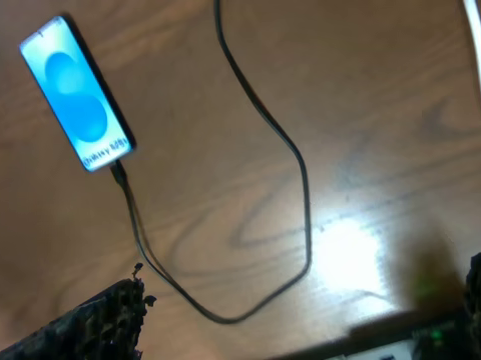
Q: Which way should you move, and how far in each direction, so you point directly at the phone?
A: Left by 9.5 inches; up by 1.0 inches.
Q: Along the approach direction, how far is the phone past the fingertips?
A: 11.4 inches.
